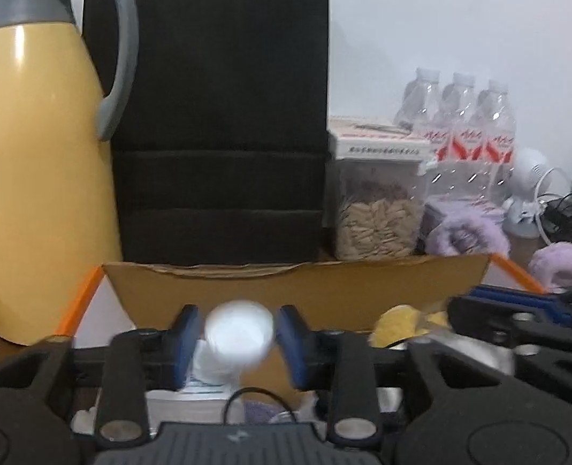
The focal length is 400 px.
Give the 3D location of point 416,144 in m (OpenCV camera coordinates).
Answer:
(0.128, -0.084, 0.369)

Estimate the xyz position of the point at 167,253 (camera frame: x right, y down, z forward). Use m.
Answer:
(-0.128, 0.024, 0.420)

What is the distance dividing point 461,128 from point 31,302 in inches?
20.78

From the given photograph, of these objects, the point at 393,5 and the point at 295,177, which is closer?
the point at 295,177

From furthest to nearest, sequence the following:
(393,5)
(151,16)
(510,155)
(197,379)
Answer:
1. (510,155)
2. (393,5)
3. (151,16)
4. (197,379)

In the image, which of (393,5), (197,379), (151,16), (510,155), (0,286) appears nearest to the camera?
(197,379)

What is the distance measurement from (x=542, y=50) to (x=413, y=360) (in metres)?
0.668

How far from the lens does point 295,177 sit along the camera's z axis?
408mm

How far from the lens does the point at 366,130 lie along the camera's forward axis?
1.315 feet

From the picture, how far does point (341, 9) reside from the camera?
0.453 metres

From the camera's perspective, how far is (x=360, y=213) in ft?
1.391

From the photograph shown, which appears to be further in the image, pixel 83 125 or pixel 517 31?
pixel 517 31

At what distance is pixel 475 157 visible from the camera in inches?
19.90

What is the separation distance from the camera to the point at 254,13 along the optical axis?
1.131 feet

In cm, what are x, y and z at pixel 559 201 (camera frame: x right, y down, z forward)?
(47.1, -4.6, 56.4)

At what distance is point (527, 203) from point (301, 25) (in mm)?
445

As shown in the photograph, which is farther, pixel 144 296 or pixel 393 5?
pixel 393 5

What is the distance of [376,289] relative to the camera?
0.309 m

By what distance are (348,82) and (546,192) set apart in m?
0.392

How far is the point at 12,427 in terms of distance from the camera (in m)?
0.049

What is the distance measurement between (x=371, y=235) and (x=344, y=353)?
35.1 centimetres

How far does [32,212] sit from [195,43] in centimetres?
22.6

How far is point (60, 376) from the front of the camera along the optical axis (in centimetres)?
7.3
